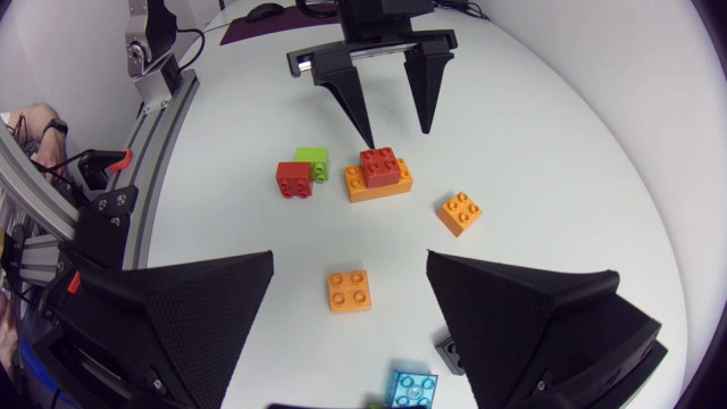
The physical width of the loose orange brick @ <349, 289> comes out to 0.032 metres.
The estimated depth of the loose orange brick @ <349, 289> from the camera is 0.189 metres.
